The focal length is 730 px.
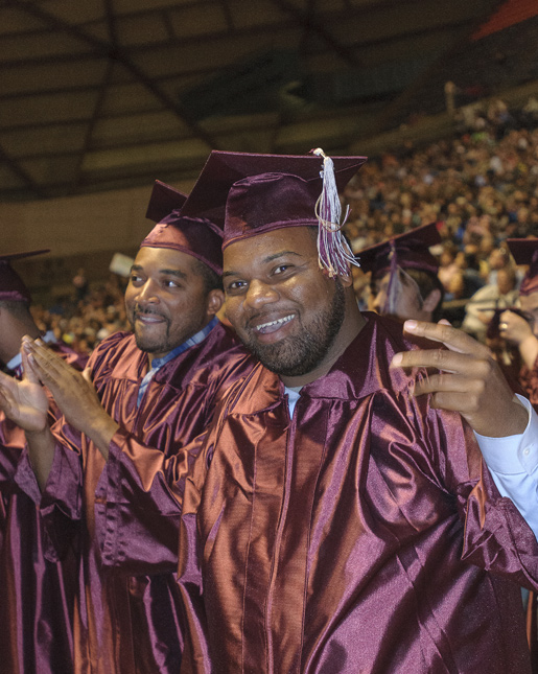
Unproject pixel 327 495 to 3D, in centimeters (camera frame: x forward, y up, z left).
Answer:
(167, -36, -13)

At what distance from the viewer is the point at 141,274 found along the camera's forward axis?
2.64m

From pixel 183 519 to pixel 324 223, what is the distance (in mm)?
867

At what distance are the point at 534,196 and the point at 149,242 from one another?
7.40 m

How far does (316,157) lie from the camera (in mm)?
1864

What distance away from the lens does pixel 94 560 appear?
2473 mm

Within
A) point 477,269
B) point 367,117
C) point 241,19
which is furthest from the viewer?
point 367,117

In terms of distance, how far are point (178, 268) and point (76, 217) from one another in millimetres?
14092

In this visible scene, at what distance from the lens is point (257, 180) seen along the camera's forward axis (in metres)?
1.95

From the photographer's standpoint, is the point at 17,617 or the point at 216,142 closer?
the point at 17,617

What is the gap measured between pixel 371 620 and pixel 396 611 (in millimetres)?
56

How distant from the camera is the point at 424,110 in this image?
46.2 feet

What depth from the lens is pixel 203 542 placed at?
6.12 ft

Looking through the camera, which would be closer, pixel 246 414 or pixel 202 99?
pixel 246 414

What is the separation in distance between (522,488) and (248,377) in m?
0.91

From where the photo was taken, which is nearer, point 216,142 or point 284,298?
point 284,298

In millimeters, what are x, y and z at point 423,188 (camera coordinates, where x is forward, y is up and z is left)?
(11125, 2263, -2358)

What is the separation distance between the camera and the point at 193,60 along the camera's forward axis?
1358cm

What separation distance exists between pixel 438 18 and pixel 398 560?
42.9 ft

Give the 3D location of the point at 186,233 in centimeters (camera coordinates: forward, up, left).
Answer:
(265, 38, 30)

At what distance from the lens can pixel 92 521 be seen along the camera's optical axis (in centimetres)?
244

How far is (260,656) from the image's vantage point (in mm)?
1642

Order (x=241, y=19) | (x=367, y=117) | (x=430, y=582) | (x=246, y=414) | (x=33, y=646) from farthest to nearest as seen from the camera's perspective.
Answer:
(x=367, y=117) > (x=241, y=19) > (x=33, y=646) > (x=246, y=414) > (x=430, y=582)
